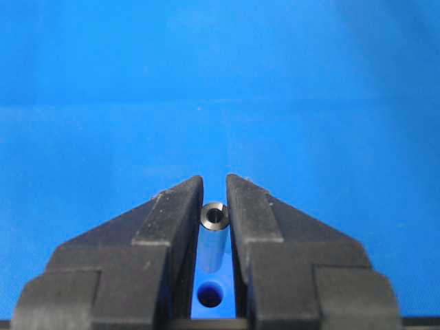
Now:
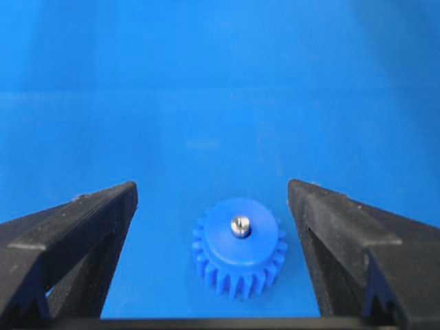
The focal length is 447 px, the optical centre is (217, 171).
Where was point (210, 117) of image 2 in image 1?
[170, 140]
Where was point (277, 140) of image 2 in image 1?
[251, 168]
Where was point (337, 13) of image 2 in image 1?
[317, 14]
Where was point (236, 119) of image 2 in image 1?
[202, 142]
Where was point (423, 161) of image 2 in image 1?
[422, 191]
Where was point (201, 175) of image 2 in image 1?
hidden
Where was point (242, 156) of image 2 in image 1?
[209, 189]
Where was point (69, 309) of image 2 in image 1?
on the gripper
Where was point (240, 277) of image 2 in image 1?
out of view
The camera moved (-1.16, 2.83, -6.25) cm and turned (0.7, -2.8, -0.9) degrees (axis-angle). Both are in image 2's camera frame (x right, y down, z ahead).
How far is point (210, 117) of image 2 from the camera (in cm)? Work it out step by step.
Same point in image 1: (170, 140)
Lens distortion: small
Without the rotation = (170, 140) rotated by (-0.7, 2.8, 0.9) degrees = (192, 145)
Shift in y = 145 − 117 = 28 px
Pixels from centre = 145 − 171 = -26 px
Depth = (focal length × move down − pixels from centre × move ahead) ÷ shift = (447 × 2.83 − (-26) × (-6.25)) ÷ 28 = (1265.01 − 162.5) ÷ 28 = 1102.51 ÷ 28 = 39.4 cm
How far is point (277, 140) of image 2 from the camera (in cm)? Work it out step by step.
Same point in image 1: (251, 168)
Lens distortion: small
Without the rotation = (251, 168) rotated by (-0.7, 2.8, 0.9) degrees = (273, 174)
Shift in y = 174 − 140 = 34 px
Pixels from centre = 174 − 171 = 3 px
Depth = (focal length × move down − pixels from centre × move ahead) ÷ shift = (447 × 2.83 − 3 × (-6.25)) ÷ 34 = (1265.01 − (-18.75)) ÷ 34 = 1283.76 ÷ 34 = 37.8 cm
